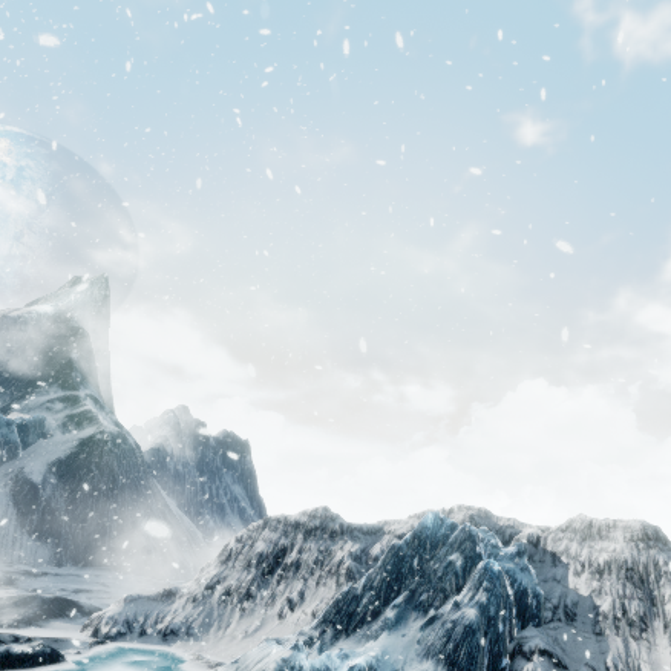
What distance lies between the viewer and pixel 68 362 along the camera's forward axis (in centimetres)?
5401

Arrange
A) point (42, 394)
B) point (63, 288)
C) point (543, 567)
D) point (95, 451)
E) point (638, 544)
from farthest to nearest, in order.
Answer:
point (63, 288), point (42, 394), point (95, 451), point (543, 567), point (638, 544)

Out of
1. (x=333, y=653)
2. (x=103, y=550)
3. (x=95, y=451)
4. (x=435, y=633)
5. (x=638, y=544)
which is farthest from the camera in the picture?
(x=95, y=451)

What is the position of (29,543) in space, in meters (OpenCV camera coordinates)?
(-19.20, 13.39, 31.81)

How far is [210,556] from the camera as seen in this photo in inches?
1907

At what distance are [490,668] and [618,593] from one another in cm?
467

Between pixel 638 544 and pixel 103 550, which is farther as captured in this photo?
pixel 103 550

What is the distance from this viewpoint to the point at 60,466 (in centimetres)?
3808

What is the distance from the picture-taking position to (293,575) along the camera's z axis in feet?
61.0

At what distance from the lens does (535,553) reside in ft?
54.6

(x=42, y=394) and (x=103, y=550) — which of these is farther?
(x=42, y=394)

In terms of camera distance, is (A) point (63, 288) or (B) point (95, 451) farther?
(A) point (63, 288)

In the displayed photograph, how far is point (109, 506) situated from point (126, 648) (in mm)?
24124

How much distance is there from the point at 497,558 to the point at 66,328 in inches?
2275

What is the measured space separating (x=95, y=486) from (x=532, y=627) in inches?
1346

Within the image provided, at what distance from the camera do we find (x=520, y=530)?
18.6 metres

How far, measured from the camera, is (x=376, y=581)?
14908 mm

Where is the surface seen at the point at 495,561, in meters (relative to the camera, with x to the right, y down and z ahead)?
(4.92, 6.96, 14.17)

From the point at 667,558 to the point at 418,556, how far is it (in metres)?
7.51

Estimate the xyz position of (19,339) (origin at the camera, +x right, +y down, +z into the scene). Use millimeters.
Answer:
(-34331, 858, 56652)

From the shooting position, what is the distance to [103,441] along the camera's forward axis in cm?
4078

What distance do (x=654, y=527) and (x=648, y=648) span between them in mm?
4198

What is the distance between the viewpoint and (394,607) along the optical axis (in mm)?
13820
